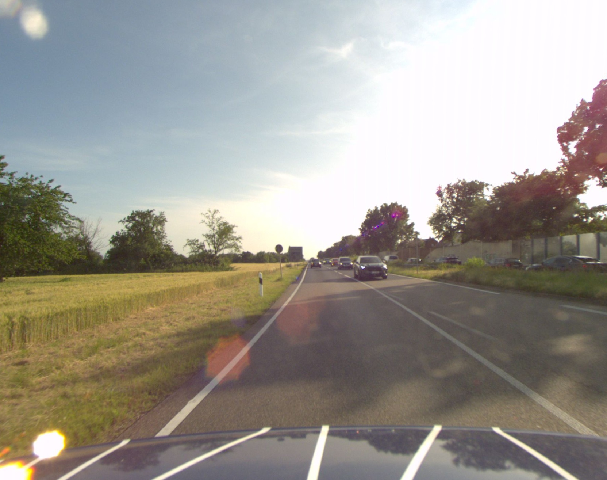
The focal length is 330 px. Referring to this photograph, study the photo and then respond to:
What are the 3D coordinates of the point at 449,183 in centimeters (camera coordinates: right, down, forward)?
(2750, -1036, 6082)

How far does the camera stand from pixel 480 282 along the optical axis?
549 inches

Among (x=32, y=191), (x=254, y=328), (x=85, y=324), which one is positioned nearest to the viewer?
(x=254, y=328)

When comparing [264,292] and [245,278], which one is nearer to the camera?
[264,292]

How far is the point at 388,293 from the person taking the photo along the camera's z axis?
13.8 meters

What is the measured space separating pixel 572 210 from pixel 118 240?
2006 inches

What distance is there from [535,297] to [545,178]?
34.8 m

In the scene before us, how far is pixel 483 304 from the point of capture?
9.92 meters

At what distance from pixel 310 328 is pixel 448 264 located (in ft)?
63.6

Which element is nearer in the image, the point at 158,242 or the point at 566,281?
the point at 566,281

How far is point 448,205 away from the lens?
59.8 metres

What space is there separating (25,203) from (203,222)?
21.7 meters

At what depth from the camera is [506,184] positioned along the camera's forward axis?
4269 cm

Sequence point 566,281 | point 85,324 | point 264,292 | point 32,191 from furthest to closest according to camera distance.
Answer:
point 32,191, point 264,292, point 566,281, point 85,324

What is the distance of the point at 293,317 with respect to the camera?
30.8 ft

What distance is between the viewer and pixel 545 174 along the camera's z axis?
37.9m

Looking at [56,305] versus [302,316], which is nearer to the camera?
[302,316]

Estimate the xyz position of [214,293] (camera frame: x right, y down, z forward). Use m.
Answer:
(-4.81, 2.98, 18.56)

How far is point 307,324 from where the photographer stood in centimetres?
830

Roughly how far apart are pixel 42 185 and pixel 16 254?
5.21 meters

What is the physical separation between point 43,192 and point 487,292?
29.2 meters

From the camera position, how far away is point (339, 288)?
1692 centimetres

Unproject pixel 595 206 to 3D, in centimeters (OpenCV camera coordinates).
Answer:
(3069, -349, 3303)
